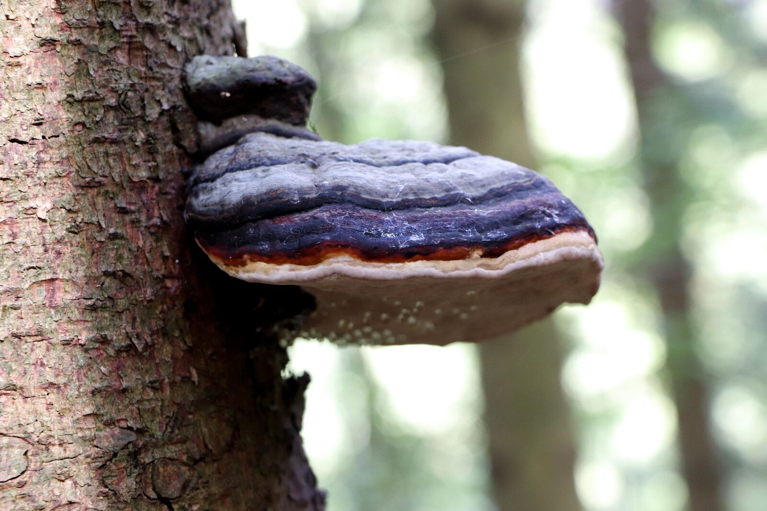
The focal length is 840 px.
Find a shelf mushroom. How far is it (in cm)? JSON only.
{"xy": [394, 235], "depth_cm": 30.4}
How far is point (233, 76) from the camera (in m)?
0.368
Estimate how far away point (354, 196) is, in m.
0.310
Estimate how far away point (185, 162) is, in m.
0.364
